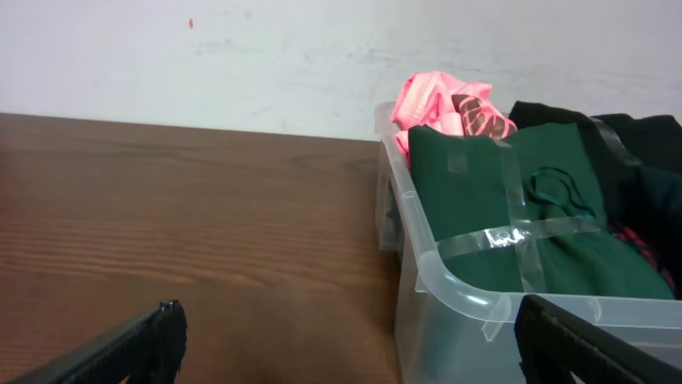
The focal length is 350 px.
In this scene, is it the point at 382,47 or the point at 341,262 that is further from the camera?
the point at 382,47

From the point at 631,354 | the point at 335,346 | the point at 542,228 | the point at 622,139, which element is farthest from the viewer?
the point at 622,139

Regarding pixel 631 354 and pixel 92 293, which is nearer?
pixel 631 354

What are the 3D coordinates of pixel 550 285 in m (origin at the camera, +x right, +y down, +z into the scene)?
(0.118, 0.053, 0.195)

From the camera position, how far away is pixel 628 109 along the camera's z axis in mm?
616

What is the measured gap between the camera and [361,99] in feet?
1.930

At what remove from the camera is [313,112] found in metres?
0.598

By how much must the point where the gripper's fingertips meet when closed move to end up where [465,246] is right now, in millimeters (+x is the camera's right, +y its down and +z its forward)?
(78, 0, 122)

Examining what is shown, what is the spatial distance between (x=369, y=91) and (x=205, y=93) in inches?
10.77

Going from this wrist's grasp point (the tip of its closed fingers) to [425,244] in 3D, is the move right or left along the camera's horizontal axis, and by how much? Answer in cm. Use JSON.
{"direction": "right", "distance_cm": 4.4}

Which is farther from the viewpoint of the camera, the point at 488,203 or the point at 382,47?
the point at 382,47

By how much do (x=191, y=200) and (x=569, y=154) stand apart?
0.391 m

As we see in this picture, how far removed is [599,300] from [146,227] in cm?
39.4

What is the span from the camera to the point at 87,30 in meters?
0.518

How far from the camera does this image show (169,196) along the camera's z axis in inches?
16.64

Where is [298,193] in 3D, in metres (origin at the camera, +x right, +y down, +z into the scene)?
(-0.058, 0.001, 0.458)

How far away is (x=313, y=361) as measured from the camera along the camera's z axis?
0.263 metres

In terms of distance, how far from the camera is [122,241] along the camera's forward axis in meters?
0.350

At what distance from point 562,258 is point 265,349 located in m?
0.216

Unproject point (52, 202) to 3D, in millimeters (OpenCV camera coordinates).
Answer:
(-332, 11, 392)

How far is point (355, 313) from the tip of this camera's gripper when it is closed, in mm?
222

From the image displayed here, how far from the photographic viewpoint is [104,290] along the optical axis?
0.298 m

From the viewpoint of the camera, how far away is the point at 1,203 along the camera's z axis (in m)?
0.382

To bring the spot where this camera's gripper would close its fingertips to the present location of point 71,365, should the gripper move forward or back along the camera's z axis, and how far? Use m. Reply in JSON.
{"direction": "back", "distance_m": 0.035}

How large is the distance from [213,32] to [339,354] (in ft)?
1.611

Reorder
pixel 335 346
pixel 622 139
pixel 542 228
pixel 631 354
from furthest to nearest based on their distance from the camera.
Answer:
pixel 622 139 → pixel 335 346 → pixel 542 228 → pixel 631 354

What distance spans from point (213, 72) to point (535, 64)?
1.733ft
